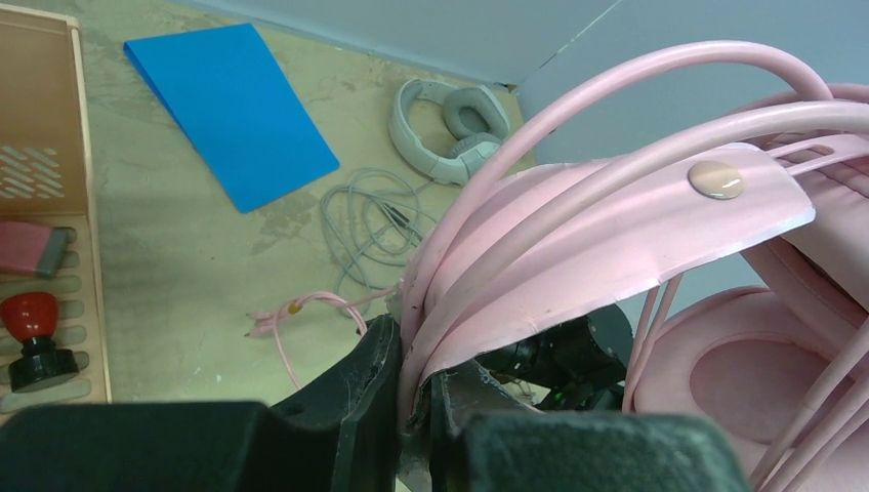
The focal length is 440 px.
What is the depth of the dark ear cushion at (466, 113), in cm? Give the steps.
True span ≈ 9.7 cm
Edges: (443, 113), (499, 113)
Span in the image = 499 − 443 = 56 px
Depth = focal length × true span ÷ span in the image = 440 × 9.7 ÷ 56 = 76.2 cm
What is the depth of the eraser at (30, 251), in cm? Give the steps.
True span ≈ 4.4 cm
Edges: (27, 274), (35, 224)
Span in the image = √((35 − 27)² + (274 − 224)²) = 51 px
Depth = focal length × true span ÷ span in the image = 440 × 4.4 ÷ 51 = 38.0 cm
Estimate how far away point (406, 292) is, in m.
0.105
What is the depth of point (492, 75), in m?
0.903
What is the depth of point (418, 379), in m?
0.088
